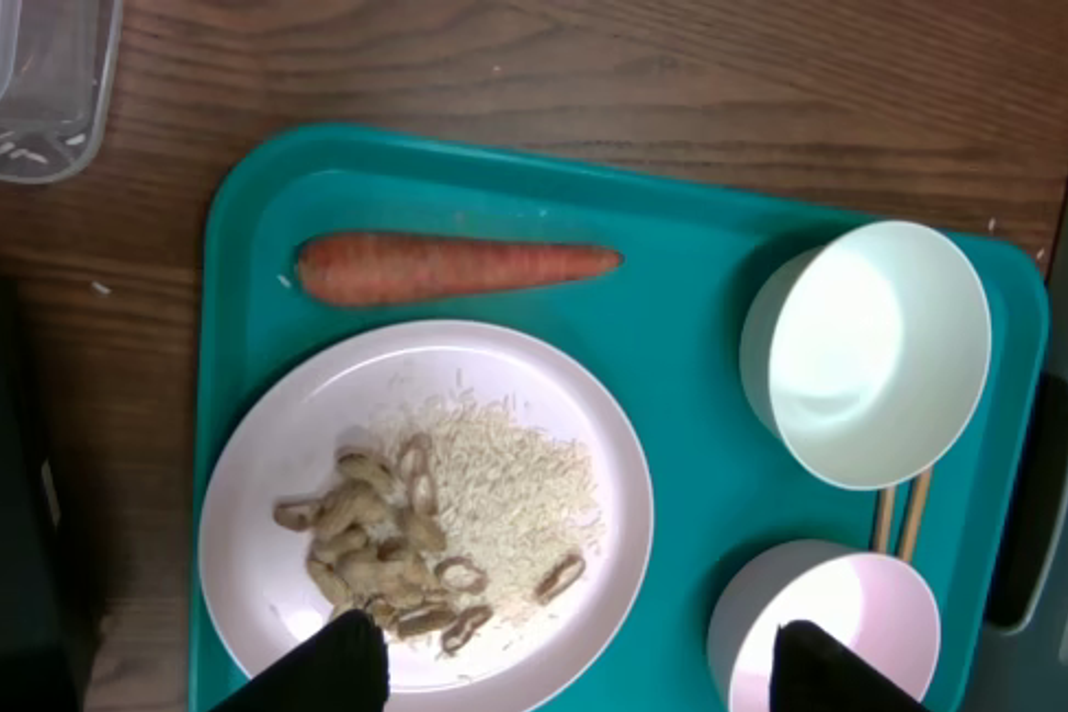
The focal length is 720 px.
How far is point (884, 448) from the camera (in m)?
0.345
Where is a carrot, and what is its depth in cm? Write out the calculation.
Position in the image: (362, 270)
Endpoints: (299, 269), (612, 269)
Apparent span = 612 - 299 = 313 px
Actual span ≈ 12.4 cm
Depth = focal length * actual span / apparent span = 720 * 12.4 / 313 = 28.5 cm
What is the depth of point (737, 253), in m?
0.335
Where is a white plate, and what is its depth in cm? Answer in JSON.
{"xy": [406, 362], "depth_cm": 28.9}
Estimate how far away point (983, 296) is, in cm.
32.2
